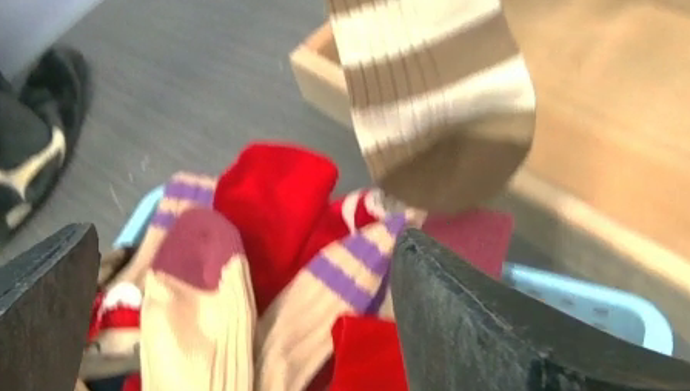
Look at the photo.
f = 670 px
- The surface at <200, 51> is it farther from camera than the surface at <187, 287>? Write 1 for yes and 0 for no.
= 1
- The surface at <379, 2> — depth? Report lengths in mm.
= 272
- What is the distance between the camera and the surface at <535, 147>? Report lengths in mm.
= 474
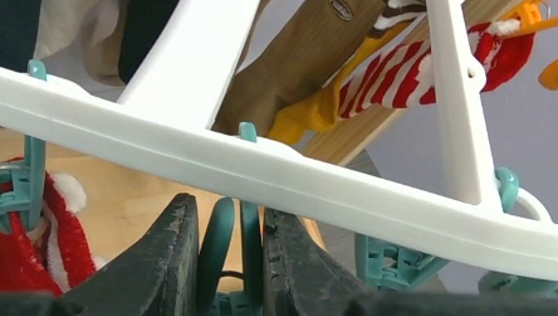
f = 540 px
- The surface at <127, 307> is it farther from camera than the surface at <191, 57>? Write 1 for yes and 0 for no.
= 0
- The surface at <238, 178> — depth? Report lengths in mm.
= 120
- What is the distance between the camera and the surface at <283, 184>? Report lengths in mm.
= 119
